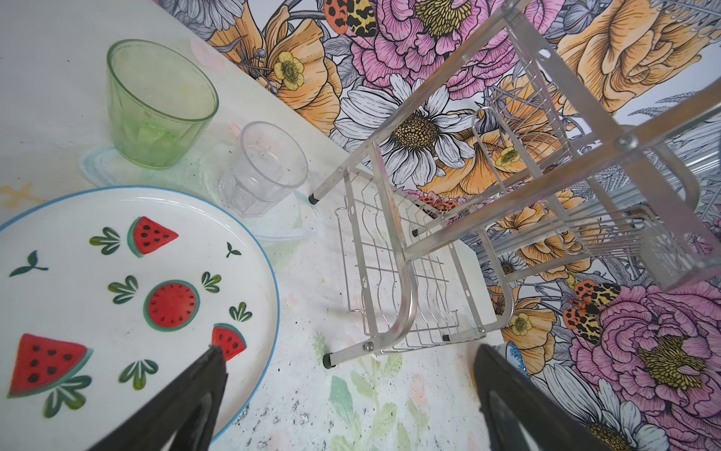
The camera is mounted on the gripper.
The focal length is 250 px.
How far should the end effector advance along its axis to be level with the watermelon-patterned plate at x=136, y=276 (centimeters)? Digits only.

10.8

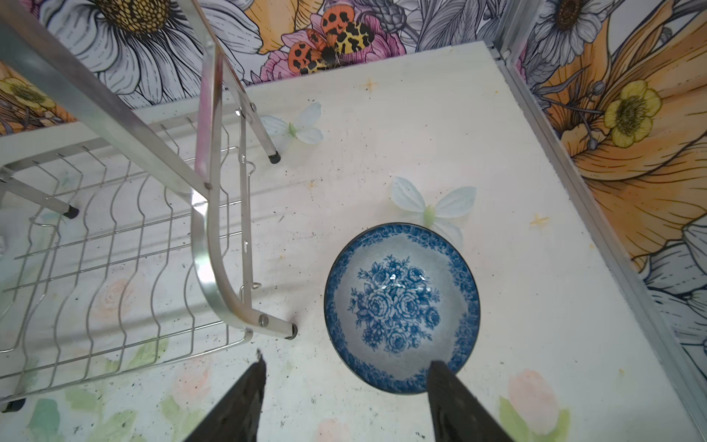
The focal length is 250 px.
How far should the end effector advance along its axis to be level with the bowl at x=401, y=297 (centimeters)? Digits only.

10.5

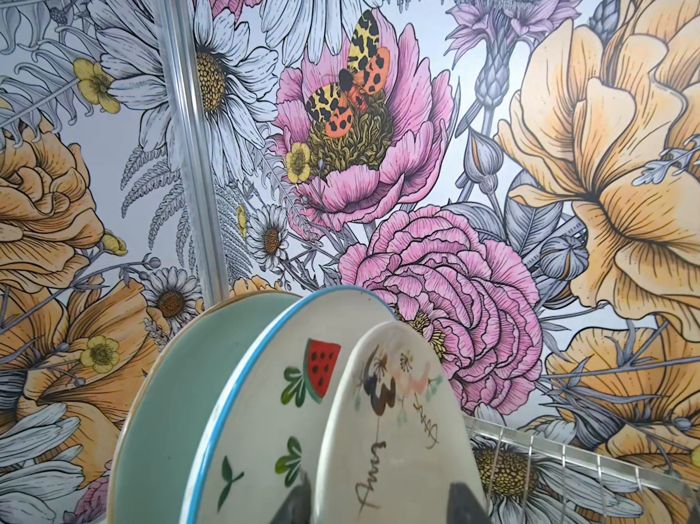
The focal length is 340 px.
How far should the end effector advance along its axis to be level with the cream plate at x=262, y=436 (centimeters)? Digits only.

5.2

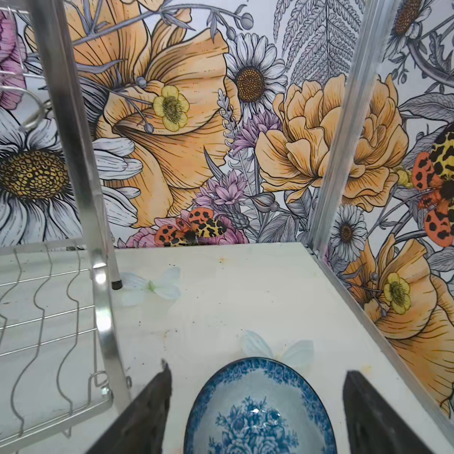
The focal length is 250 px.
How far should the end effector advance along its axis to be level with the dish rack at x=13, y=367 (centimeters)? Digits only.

14.2

